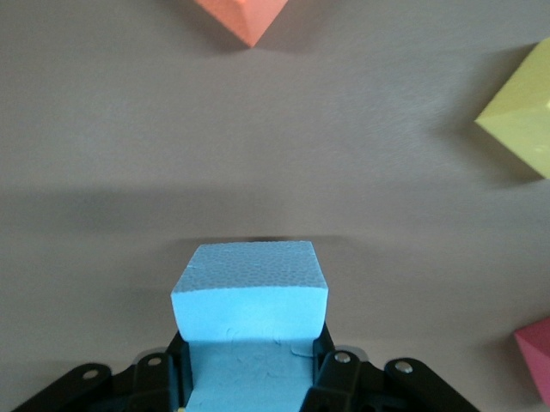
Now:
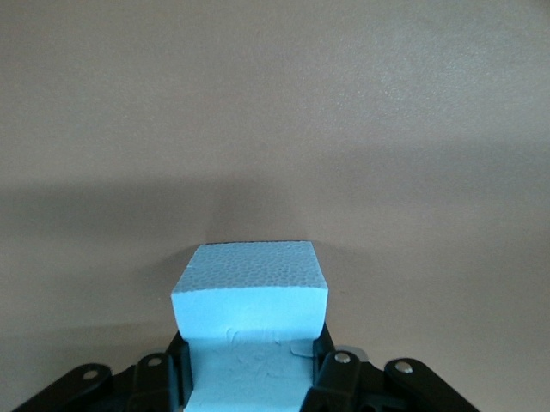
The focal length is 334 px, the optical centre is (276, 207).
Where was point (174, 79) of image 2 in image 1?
[151, 175]
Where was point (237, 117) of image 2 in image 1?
[197, 207]
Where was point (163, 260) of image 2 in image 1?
[131, 313]
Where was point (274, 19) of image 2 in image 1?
[230, 138]
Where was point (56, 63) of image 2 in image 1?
[62, 157]
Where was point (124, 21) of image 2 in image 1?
[116, 131]
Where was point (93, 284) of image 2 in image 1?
[73, 327]
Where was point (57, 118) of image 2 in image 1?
[58, 196]
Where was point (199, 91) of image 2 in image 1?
[169, 186]
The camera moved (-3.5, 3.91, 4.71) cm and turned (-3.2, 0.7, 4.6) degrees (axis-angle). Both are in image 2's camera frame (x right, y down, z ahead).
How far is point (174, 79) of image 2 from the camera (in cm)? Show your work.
In image 1: (151, 175)
Lens distortion: small
With the camera's turn undone = (151, 175) rotated by (3.2, -0.7, -4.6) degrees = (143, 166)
Shift in y = 166 - 79 = 87 px
Pixels from centre = 166 - 207 = -41 px
Depth = (focal length * move down - pixels from centre * move ahead) / shift = (334 * 3.91 - (-41) * 4.71) / 87 = (1305.94 - (-193.11)) / 87 = 1499.05 / 87 = 17.2 cm
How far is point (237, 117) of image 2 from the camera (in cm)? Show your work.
In image 1: (197, 207)
Lens distortion: small
With the camera's turn undone = (197, 207) rotated by (3.2, -0.7, -4.6) degrees = (192, 195)
Shift in y = 195 - 117 = 78 px
Pixels from centre = 195 - 207 = -12 px
Depth = (focal length * move down - pixels from centre * move ahead) / shift = (334 * 3.91 - (-12) * 4.71) / 78 = (1305.94 - (-56.52)) / 78 = 1362.46 / 78 = 17.5 cm
